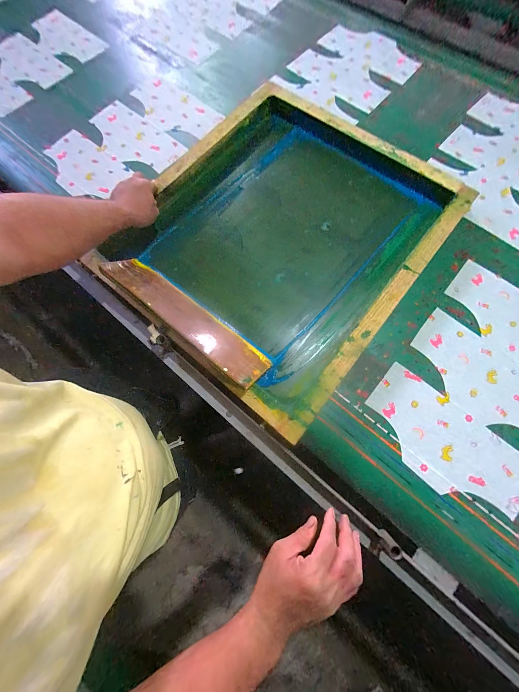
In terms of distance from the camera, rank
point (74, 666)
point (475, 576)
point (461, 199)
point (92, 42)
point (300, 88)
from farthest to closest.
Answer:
point (92, 42), point (300, 88), point (461, 199), point (475, 576), point (74, 666)

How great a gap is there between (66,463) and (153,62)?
4.231 feet

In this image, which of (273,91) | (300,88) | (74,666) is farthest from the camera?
(300,88)

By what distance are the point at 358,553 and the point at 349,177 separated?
78.2 centimetres

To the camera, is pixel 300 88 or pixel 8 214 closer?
pixel 8 214

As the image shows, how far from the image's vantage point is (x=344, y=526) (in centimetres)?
36.7

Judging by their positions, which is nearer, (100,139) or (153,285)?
(153,285)

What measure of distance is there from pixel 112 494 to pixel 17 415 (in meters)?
0.131

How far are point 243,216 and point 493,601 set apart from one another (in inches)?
35.30

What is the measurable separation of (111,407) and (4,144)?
0.942 m

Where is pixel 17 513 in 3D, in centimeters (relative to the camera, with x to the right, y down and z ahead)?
(-20.3, 14.1, 21.8)

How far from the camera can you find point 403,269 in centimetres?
55.6

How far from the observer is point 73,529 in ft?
0.823

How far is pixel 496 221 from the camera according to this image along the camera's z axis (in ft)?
2.137

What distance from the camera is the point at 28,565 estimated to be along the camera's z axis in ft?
0.671

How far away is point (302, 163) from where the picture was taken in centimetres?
68.6

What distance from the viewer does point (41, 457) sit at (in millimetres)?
257

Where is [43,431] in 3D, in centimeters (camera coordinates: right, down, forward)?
(-22.5, 8.9, 27.0)

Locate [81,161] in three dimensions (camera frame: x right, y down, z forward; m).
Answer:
(-0.498, -0.517, 0.724)

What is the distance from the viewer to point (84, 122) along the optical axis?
2.588ft

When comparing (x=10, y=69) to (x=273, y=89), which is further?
(x=10, y=69)

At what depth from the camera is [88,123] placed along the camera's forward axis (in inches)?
30.95

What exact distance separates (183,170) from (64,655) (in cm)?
82.1
